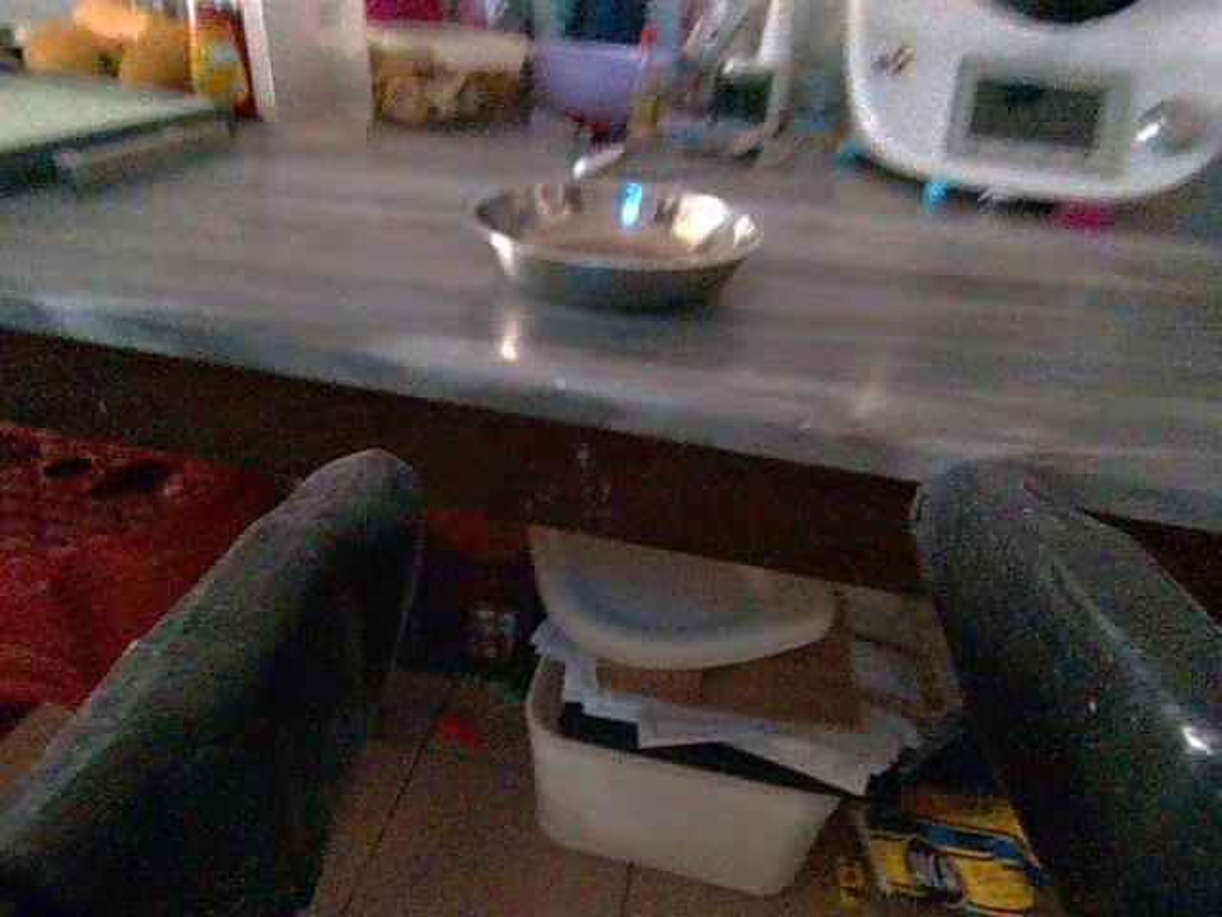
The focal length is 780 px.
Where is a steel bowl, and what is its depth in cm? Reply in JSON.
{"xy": [575, 224], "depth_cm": 41.0}
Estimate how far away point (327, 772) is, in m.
0.07
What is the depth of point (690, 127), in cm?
70.4
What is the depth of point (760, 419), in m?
0.28
